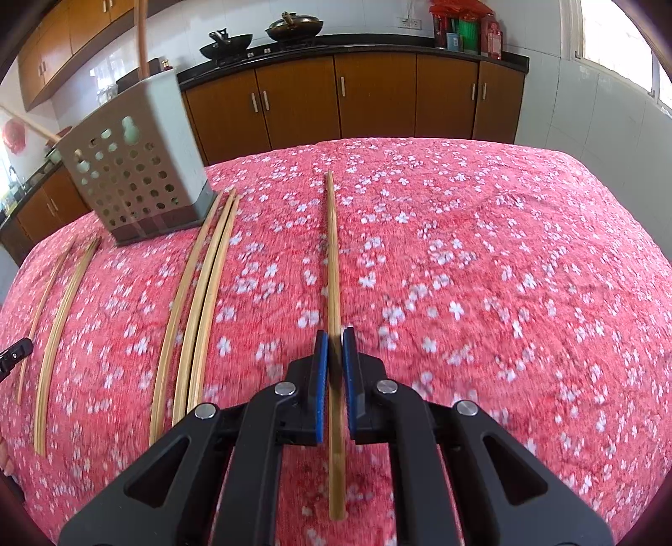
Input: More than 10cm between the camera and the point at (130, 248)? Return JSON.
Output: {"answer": true}
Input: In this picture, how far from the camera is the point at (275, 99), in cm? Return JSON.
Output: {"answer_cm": 106.7}
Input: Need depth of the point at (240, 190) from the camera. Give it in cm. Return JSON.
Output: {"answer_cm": 24.7}
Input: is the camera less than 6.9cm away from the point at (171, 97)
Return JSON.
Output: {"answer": false}
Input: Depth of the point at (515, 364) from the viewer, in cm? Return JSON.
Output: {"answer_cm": 10.8}
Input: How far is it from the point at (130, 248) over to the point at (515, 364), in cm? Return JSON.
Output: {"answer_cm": 33.5}
